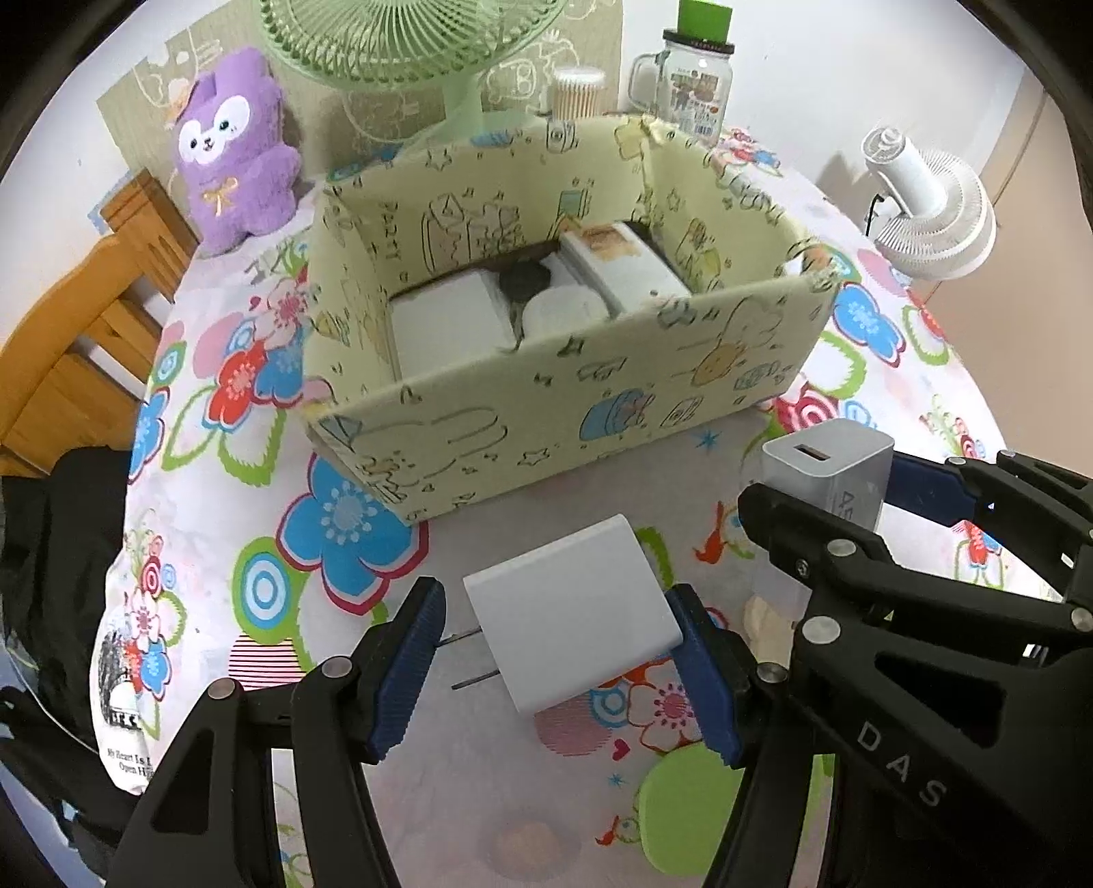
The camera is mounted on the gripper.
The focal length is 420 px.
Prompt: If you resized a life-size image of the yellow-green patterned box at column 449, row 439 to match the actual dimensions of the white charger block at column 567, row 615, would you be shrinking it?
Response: Yes.

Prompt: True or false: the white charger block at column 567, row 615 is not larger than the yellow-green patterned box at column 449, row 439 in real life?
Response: True.

